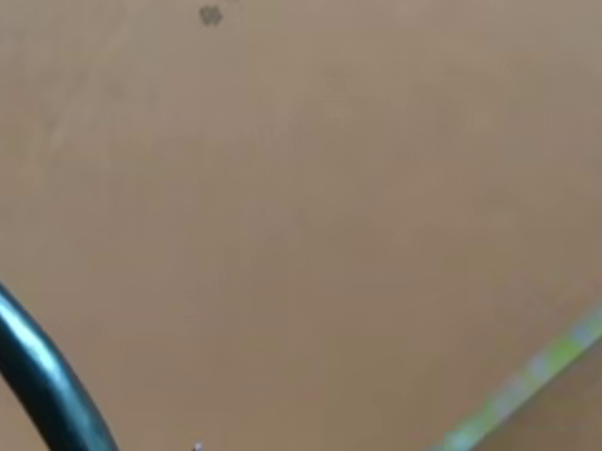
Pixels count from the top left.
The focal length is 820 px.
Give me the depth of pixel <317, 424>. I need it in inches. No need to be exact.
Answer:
Maybe 34 inches.
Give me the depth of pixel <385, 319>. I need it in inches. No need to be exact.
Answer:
Maybe 32 inches.
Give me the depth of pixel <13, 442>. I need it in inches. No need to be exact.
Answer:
Maybe 26 inches.
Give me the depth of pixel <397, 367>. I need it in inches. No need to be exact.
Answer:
Maybe 34 inches.
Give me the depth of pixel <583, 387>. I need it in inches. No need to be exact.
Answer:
Maybe 40 inches.
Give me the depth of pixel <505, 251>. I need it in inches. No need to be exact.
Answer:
Maybe 32 inches.
